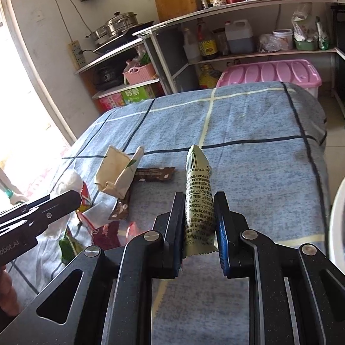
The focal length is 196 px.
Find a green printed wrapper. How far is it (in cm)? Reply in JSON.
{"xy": [199, 200], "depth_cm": 10.0}
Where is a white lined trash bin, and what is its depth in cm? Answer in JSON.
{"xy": [341, 191], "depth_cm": 16.2}
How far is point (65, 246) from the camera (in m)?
0.182
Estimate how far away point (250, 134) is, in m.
0.283
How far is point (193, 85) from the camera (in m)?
1.339
